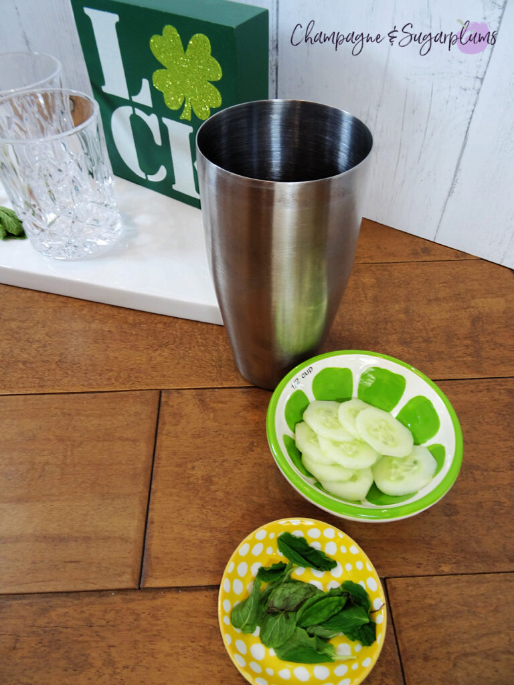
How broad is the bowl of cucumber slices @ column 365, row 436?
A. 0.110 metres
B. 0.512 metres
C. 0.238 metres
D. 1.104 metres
A
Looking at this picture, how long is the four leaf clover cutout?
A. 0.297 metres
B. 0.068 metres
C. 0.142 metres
B
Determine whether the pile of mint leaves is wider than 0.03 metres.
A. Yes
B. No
A
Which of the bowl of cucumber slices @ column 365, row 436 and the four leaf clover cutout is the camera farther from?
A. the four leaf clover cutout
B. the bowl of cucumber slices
A
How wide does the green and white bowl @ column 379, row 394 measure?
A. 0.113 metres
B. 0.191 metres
A
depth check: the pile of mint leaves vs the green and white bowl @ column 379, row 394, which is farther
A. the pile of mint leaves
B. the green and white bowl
B
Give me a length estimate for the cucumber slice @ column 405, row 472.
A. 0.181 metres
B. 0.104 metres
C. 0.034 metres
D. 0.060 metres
C
